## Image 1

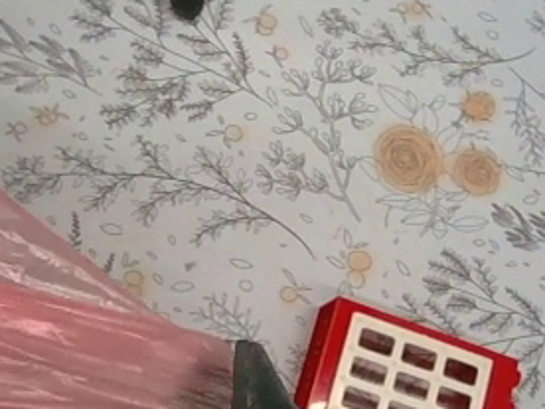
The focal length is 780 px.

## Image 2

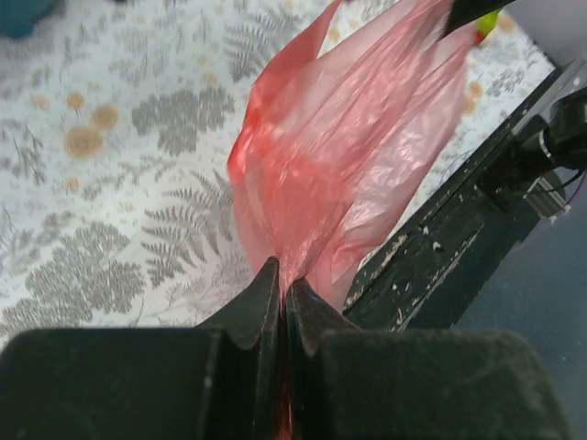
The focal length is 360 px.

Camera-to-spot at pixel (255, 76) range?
19.5 in.
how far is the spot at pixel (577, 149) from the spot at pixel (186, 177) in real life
19.8 in.
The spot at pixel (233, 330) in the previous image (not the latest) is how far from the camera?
15.1 in.
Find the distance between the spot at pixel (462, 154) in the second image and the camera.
21.8 in.
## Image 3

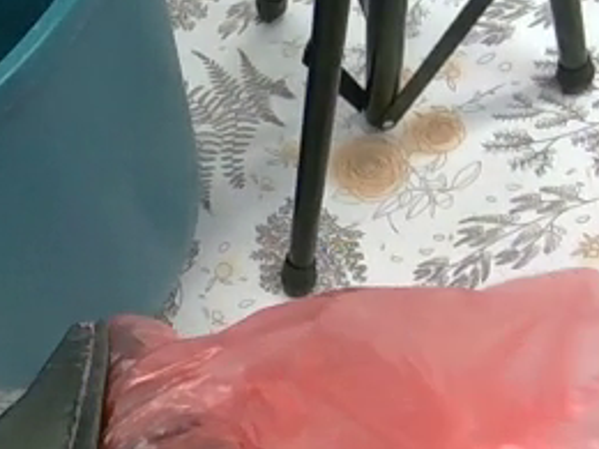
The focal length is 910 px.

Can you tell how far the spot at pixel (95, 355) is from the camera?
4.7 in.
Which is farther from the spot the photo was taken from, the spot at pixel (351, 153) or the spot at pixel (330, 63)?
The spot at pixel (351, 153).
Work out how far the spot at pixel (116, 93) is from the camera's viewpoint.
11.6 in.
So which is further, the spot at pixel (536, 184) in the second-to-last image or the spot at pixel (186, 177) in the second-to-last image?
The spot at pixel (536, 184) in the second-to-last image.
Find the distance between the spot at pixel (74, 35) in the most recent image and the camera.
9.2 in.
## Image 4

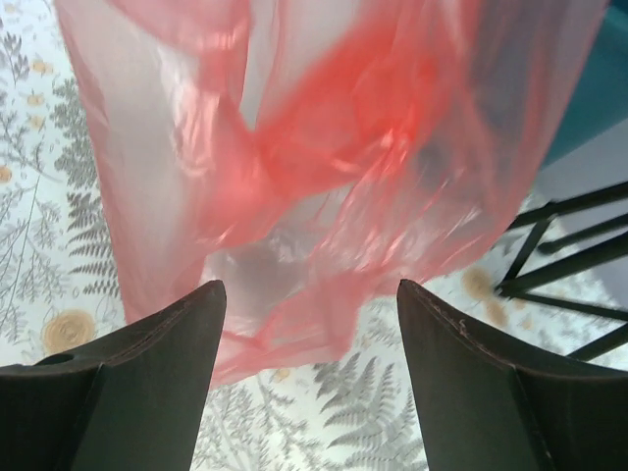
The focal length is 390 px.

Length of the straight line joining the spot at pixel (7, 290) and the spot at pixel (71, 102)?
8.3 in.
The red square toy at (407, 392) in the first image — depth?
14.3 in.
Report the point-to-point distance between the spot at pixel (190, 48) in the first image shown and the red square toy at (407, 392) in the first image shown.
8.3 in.
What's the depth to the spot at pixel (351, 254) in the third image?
19.3 in.
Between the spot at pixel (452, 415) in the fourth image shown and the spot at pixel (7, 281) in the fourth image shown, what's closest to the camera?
The spot at pixel (452, 415) in the fourth image shown.
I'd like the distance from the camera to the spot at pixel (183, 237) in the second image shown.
16.5 in.
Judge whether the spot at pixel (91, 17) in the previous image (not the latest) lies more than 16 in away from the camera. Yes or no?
No.
